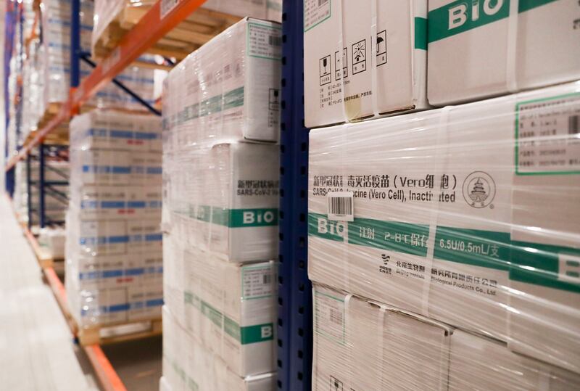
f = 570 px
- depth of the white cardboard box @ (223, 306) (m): 1.83
